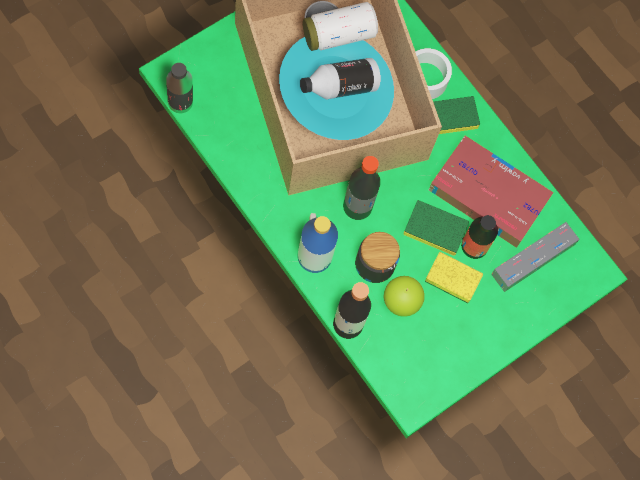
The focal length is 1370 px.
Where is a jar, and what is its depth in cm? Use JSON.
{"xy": [340, 26], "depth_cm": 273.1}
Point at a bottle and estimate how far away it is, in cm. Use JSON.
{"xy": [352, 311], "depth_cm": 253.8}
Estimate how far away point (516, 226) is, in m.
2.746
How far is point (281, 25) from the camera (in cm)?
289.3
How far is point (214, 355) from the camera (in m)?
3.421
